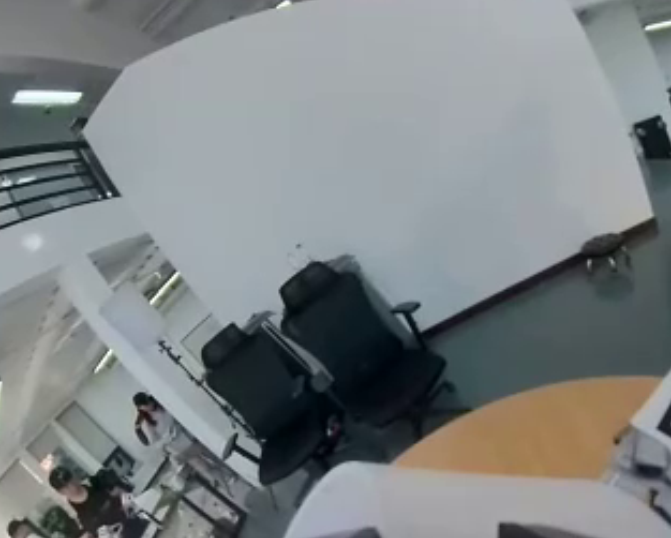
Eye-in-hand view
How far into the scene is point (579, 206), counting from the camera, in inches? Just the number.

82.1

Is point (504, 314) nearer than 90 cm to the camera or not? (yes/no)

No

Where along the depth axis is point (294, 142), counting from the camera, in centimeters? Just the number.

246.9

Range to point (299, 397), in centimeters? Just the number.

191.0

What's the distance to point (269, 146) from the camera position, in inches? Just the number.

99.2

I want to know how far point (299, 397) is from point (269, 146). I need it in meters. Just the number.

1.798

